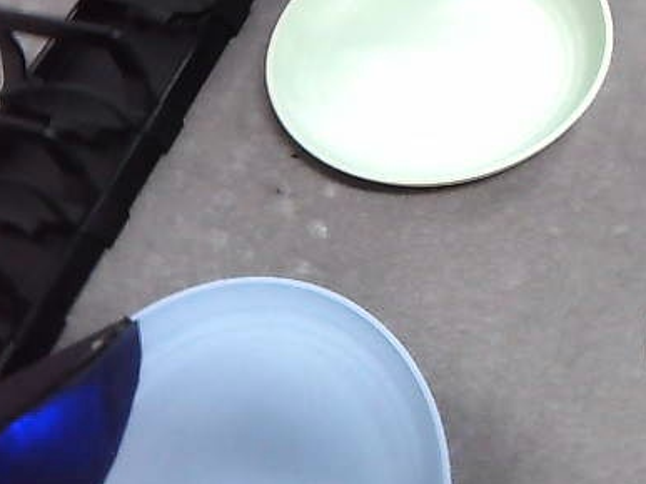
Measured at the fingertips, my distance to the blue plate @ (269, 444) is 24 centimetres.
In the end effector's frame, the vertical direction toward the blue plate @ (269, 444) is down.
